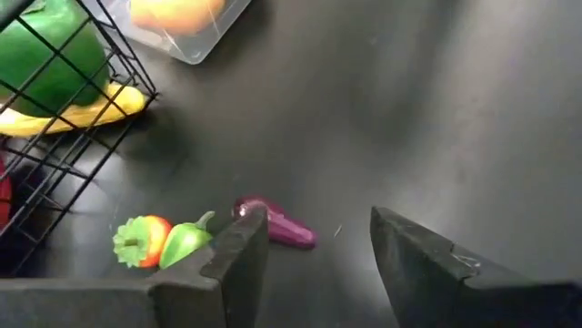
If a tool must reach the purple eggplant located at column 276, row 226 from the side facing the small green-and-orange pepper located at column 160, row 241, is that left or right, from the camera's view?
left
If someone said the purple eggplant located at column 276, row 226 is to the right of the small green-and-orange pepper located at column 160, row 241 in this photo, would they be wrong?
no
